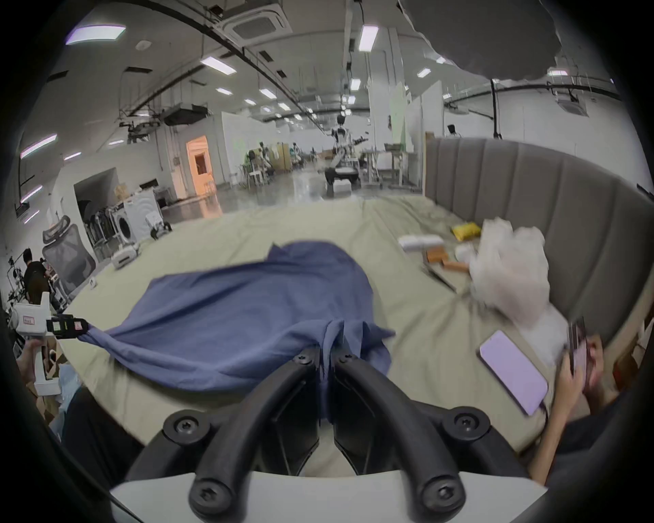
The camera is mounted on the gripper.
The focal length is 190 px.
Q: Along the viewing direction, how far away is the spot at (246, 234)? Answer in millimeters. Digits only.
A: 742
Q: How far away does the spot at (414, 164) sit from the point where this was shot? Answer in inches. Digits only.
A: 126.9
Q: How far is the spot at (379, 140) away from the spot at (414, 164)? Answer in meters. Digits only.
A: 2.243
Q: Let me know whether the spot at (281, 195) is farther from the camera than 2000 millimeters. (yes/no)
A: Yes.
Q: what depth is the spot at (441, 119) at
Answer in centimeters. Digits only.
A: 172.9
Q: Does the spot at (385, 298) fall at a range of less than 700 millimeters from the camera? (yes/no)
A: Yes.
